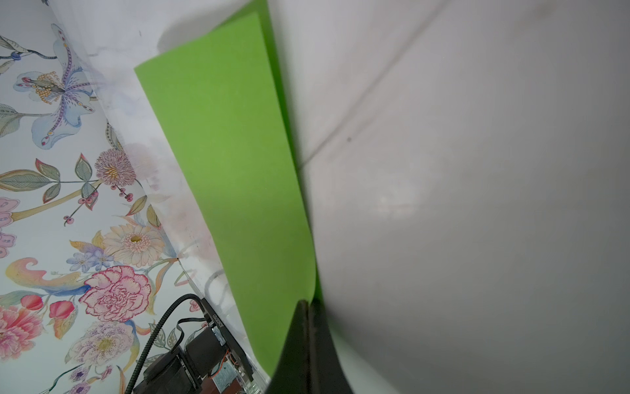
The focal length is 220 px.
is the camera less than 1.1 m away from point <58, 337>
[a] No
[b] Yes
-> b
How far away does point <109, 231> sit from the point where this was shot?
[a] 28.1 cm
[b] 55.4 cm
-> b
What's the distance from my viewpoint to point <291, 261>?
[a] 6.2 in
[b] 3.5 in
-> b
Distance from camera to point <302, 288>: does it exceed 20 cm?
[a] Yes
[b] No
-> b
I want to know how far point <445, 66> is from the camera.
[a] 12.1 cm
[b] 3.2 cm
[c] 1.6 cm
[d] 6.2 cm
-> b
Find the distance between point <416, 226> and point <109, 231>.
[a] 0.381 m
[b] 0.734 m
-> b
